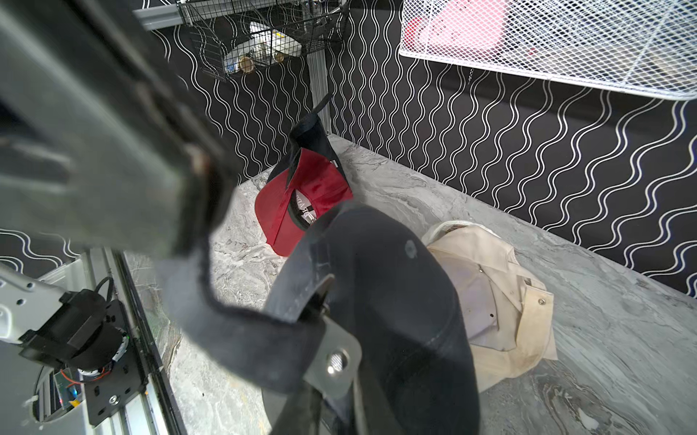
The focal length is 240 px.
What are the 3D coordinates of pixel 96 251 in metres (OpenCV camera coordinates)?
(-0.571, 0.087, 0.576)

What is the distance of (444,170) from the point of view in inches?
26.56

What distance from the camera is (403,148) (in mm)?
741

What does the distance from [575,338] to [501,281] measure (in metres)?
0.153

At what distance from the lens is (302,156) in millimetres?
521

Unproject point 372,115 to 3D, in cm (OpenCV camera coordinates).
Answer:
(10.9, -29.0, 77.4)

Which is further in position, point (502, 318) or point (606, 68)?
point (502, 318)

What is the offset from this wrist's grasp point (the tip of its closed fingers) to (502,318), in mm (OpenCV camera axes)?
(254, 103, 281)

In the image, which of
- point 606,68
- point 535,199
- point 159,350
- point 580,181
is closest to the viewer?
point 606,68

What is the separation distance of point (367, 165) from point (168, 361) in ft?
2.097

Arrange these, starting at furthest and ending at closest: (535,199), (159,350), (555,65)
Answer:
(535,199) > (159,350) > (555,65)

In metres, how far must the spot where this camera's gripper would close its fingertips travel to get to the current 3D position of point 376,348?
0.038

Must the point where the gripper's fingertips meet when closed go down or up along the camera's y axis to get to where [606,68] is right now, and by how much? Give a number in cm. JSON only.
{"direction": "up", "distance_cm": 21.7}

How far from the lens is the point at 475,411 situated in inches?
5.27

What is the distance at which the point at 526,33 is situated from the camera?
34.1cm

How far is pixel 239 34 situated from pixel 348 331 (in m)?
0.717

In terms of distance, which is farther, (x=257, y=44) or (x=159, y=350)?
(x=257, y=44)

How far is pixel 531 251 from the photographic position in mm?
511

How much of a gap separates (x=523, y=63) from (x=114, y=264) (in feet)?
2.806

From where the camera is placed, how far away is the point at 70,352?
1.085 feet

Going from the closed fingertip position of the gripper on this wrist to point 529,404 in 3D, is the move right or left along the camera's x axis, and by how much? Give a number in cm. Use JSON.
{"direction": "right", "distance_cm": 26.7}

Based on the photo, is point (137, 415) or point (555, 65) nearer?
point (555, 65)

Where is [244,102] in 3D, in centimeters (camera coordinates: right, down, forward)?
(-27.1, -29.9, 70.8)

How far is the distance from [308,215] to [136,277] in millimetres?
388

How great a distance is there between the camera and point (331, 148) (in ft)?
2.149

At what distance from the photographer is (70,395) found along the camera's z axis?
368 mm
